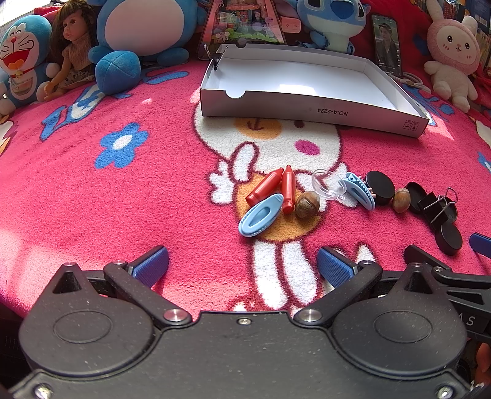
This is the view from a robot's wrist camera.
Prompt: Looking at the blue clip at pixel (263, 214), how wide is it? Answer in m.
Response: 0.017 metres

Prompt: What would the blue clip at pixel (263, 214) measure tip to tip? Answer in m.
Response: 0.038 metres

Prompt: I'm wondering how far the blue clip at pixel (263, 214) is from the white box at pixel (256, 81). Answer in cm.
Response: 23.4 centimetres

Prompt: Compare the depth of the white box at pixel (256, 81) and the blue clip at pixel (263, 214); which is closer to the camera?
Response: the blue clip

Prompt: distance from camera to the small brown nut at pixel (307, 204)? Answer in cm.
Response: 15.9 centimetres

